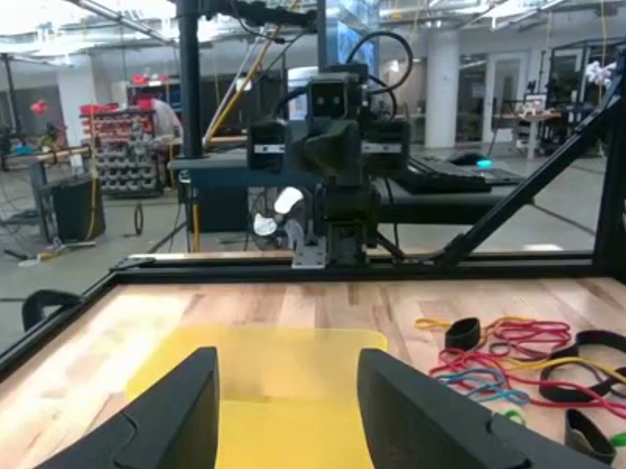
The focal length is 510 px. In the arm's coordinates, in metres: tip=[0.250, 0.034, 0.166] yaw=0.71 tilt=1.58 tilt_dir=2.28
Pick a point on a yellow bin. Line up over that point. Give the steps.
Yellow bin: pixel (290, 416)
Going straight down, the gripper lands: below the image
Gap right in the image ≈ 0.010 m
Gap up in the image ≈ 0.189 m
Image right, in the arm's axes = (cos(yaw), sin(yaw)) = (cos(0.71), sin(0.71)) = (0.758, 0.652)
Image up, in the arm's axes = (-sin(yaw), cos(yaw)) = (-0.652, 0.758)
Move = gap right × image right + gap up × image up = 0.010 × (0.758, 0.652) + 0.189 × (-0.652, 0.758) = (-0.116, 0.150) m
New position = tip + move = (0.250, 0.034) + (-0.116, 0.150) = (0.134, 0.184) m
Distance to move = √((-0.116)² + 0.150²) = 0.190 m
Lined up before the move (within 0.02 m)? 0.190 ≥ 0.02, so no
